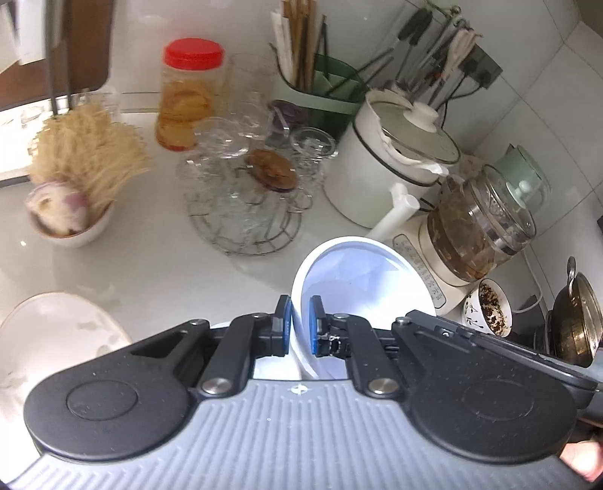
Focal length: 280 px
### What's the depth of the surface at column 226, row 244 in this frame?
36 cm

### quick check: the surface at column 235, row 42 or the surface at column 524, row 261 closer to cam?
The surface at column 235, row 42

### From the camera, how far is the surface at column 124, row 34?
28 cm

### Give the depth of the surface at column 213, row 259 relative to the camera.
35 cm

